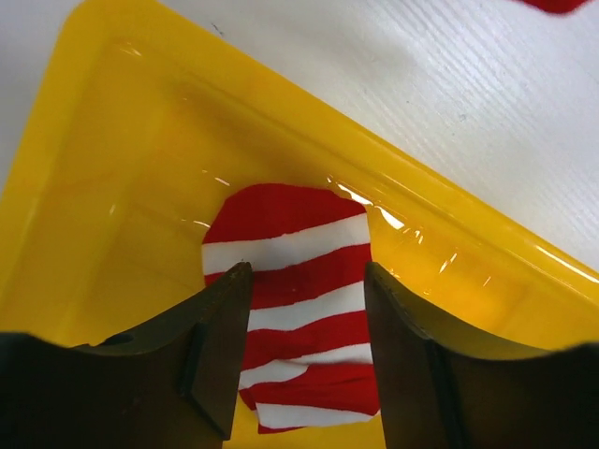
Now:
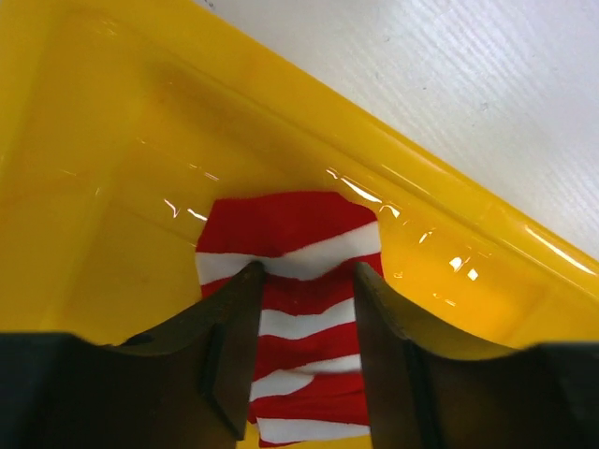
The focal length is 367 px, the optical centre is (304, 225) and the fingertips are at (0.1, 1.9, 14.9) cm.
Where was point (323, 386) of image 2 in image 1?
[318, 375]
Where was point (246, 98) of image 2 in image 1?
[251, 110]
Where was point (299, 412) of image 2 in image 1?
[296, 398]
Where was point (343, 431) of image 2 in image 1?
[340, 418]
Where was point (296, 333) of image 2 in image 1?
[290, 324]
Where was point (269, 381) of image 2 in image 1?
[265, 369]
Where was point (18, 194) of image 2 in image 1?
[57, 192]
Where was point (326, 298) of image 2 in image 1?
[321, 287]
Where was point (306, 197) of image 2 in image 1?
[303, 196]
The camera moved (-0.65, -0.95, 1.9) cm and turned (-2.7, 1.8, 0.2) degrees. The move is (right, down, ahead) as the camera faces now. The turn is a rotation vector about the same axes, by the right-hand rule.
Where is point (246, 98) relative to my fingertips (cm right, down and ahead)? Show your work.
Same point in image 1: (251, 110)
Lens distortion: small
Without the rotation = (251, 110) rotated by (2.7, -1.8, -0.2) degrees = (238, 90)
Shift in x = 238 - 246 = -8 px, too small to triangulate
Estimated depth ≈ 13.9 cm
Right of the camera = (x - centre x) * depth / focal length = (246 - 304) * 13.9 / 367 = -2.2 cm
Down from the camera = (y - centre y) * depth / focal length = (98 - 225) * 13.9 / 367 = -4.8 cm
Offset = (right, down, depth) - fingertips = (-2.2, -4.8, 13.9) - (0.1, 1.9, 14.9) = (-2.3, -6.7, -1.0) cm
If I closed now, would that point be between the fingertips? no
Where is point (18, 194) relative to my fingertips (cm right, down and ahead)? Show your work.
Same point in image 1: (57, 192)
Lens distortion: small
Without the rotation = (57, 192) rotated by (2.7, -1.8, -0.2) degrees = (38, 174)
Shift in x = 38 - 18 = 20 px
Pixels from centre = 38 - 304 = -266 px
Depth = (focal length * move right - pixels from centre * move ahead) / shift = (367 * (-0.65) - (-266) * 1.9) / 20 = (-238.55 - (-505.4)) / 20 = 266.85 / 20 = 13.3 cm
Right of the camera = (x - centre x) * depth / focal length = (18 - 304) * 13.3 / 367 = -10.4 cm
Down from the camera = (y - centre y) * depth / focal length = (194 - 225) * 13.3 / 367 = -1.1 cm
Offset = (right, down, depth) - fingertips = (-10.4, -1.1, 13.3) - (0.1, 1.9, 14.9) = (-10.5, -3.0, -1.6) cm
If I closed now, would that point be between the fingertips? no
